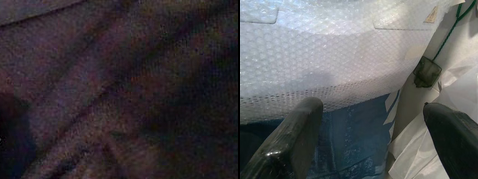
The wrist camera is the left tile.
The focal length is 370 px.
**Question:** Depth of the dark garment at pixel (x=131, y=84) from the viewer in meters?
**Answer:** 0.082 metres.

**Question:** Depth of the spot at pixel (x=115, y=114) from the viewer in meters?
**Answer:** 0.078 metres.

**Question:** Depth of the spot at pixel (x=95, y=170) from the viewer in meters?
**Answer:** 0.068 metres.

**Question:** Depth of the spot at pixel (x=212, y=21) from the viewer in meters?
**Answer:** 0.087 metres.

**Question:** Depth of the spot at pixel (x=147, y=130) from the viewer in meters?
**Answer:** 0.076 metres.

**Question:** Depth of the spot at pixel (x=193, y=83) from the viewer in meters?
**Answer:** 0.083 metres.

